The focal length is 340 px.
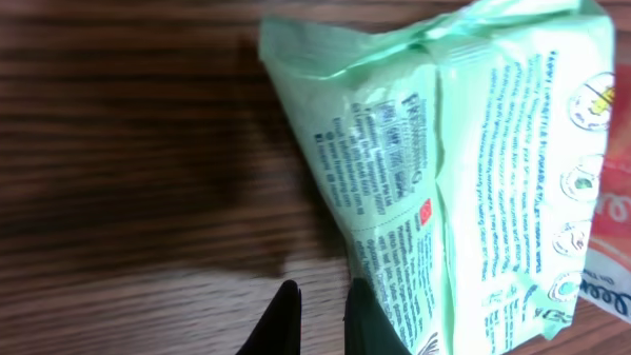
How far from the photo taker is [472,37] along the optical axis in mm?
90

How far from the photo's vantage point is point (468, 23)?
0.09 m

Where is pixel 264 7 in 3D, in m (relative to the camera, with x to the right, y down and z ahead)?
(-0.012, -0.039, 0.078)

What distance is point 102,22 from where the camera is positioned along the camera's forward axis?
0.233 feet

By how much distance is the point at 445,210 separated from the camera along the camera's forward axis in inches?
4.00

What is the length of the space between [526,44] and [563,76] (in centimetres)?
1.6

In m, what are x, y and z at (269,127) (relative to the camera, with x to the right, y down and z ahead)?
(-0.012, -0.013, 0.088)

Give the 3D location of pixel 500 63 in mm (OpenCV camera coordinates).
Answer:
(49, -30, 90)

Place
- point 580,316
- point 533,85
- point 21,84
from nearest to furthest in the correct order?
point 21,84 → point 533,85 → point 580,316

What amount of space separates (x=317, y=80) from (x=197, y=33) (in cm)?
2.9

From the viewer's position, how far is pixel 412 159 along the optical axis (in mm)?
90

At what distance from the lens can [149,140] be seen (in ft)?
0.27

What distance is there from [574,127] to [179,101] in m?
0.11

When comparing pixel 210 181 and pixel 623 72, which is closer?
pixel 210 181

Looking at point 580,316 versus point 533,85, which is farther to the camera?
point 580,316

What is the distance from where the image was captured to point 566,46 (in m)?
0.09

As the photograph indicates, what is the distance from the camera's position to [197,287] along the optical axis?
9.8 centimetres

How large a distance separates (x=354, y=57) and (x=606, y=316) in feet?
0.58

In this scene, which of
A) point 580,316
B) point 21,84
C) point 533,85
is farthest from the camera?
point 580,316

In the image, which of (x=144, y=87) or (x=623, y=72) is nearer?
(x=144, y=87)

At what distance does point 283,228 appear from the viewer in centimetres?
9.9
